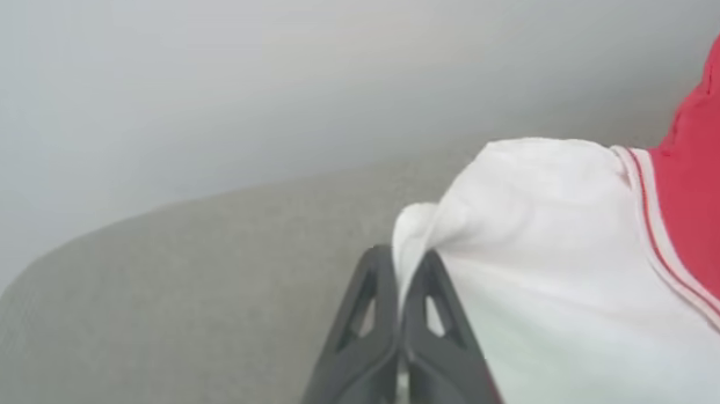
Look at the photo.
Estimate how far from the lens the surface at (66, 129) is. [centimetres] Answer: 66.3 cm from the camera.
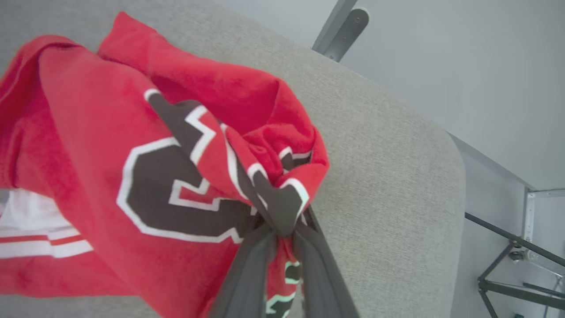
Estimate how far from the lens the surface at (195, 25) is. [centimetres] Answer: 22.0 cm from the camera.
